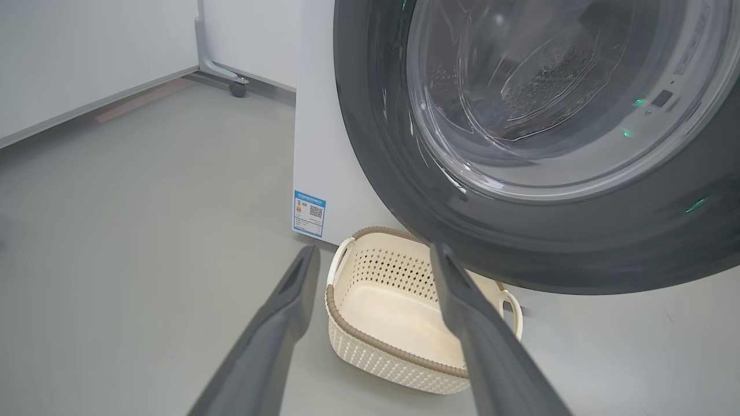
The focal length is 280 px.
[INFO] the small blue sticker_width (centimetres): 6.0
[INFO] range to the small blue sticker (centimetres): 53.2
